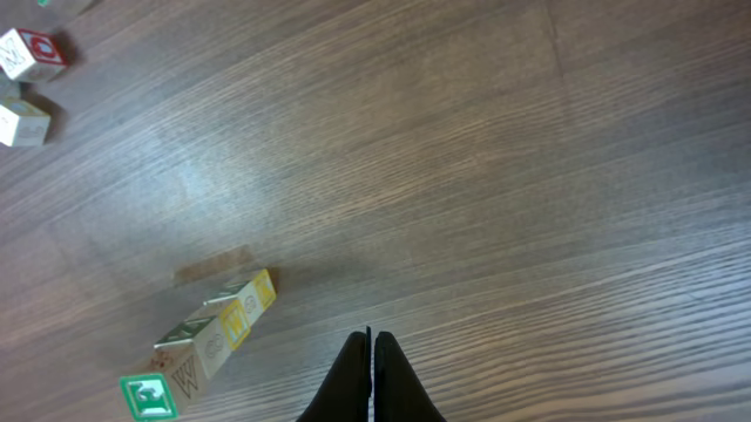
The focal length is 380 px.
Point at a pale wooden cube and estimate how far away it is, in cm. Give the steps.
Location: (32, 62)
Endpoints: (33, 32), (33, 81)
Apparent size = 81 - 32 = 49 px
True size ≈ 3.9 cm
Depth = focal length × true size / apparent size = 380 × 3.9 / 49 = 30.2 cm
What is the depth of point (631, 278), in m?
0.307
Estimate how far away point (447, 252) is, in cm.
32.3
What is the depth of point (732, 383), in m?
0.316
